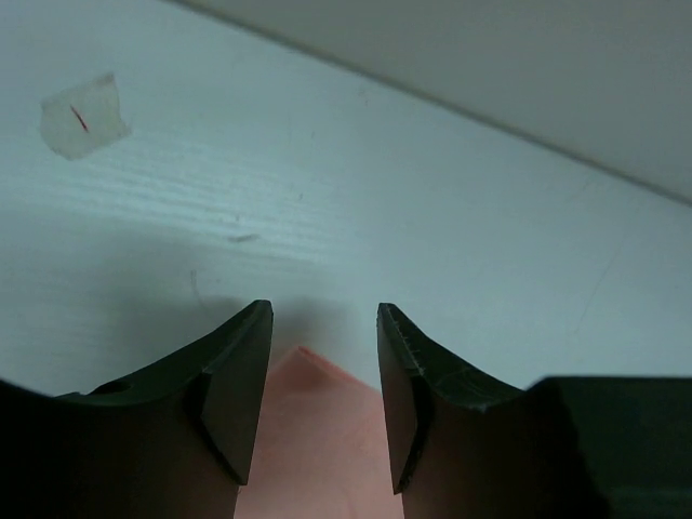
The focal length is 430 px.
Measured from the camera, the shirt at <309, 434> is 19.1 cm away.
The camera's distance to pixel <416, 350> comes out to 9.7 cm.
From pixel <649, 236> to the shirt at <309, 434> it is 25.4 cm.
Between pixel <41, 317> and pixel <649, 236>, the greater distance from the camera belongs to pixel <649, 236>.
From where the picture was taken, pixel <102, 257> is about 15.7 cm away.
The camera is separated from pixel <78, 95> by 15.2 cm.
Along the camera's viewing axis, pixel <320, 152> is 19.0 cm out.
The z-distance from the camera to pixel <189, 136> is 16.8 cm.
